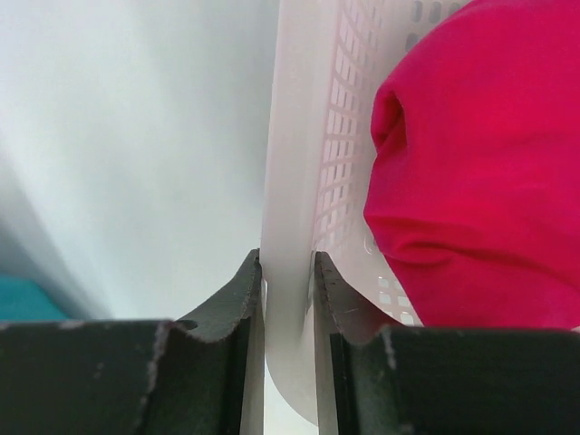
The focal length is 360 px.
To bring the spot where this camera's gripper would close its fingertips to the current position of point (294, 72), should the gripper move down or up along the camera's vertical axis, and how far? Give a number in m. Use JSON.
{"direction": "up", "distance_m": 0.061}

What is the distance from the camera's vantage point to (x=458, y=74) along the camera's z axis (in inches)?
5.23

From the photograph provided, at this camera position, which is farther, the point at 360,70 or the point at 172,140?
the point at 172,140

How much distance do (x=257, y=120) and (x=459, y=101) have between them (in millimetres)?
119

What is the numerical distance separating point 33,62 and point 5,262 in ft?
0.48

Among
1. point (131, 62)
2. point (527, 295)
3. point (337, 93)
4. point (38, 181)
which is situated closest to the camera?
point (337, 93)

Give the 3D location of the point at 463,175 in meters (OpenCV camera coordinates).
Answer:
(0.067, -0.018, 0.139)

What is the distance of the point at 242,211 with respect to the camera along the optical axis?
22.9cm

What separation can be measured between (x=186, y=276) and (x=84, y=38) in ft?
0.54

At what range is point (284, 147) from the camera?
113 mm

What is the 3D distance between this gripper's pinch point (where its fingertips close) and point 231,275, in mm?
101

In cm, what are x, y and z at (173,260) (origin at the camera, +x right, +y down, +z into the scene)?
(-8.3, 2.8, 24.2)

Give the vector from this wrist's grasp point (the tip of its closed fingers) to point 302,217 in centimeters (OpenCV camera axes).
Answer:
(0.4, -1.8, -3.3)

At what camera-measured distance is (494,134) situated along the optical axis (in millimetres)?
135

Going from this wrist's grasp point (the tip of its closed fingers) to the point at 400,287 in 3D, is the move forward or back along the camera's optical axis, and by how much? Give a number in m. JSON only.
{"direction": "forward", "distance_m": 0.068}

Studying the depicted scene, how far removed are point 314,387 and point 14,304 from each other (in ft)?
0.78

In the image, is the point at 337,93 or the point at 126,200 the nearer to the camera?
the point at 337,93

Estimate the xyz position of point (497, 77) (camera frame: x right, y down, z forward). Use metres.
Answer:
(0.076, -0.053, 0.131)

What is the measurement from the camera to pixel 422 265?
0.15 meters

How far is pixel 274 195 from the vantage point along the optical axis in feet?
0.38

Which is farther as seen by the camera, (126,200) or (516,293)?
(126,200)

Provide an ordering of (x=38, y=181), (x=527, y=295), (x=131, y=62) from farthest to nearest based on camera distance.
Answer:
1. (x=38, y=181)
2. (x=131, y=62)
3. (x=527, y=295)

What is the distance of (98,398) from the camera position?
0.03m

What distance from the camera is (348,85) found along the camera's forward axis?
0.14 meters

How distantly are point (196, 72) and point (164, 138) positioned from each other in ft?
0.15

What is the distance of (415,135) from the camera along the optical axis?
5.52 inches

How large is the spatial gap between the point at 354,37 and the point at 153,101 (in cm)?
14.1
